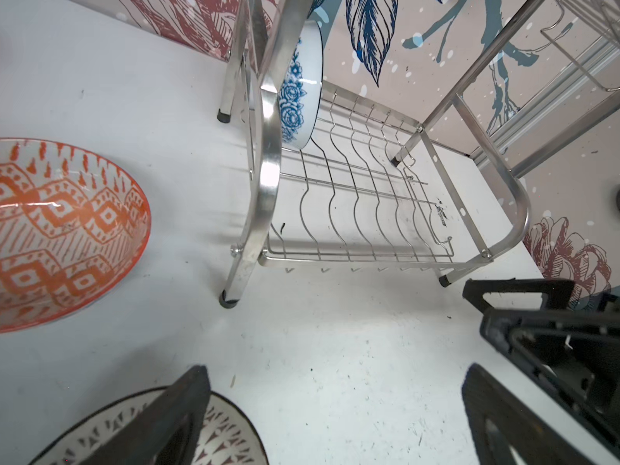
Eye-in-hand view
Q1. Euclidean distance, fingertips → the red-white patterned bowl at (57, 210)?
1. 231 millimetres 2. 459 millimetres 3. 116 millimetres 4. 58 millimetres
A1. 1.

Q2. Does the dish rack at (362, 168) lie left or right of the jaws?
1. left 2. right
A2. 2.

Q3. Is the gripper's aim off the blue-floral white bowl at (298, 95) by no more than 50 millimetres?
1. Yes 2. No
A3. 2.

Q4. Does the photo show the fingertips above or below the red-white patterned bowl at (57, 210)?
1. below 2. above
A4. 1.

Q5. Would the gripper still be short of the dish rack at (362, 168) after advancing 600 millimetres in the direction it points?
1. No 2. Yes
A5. 1.

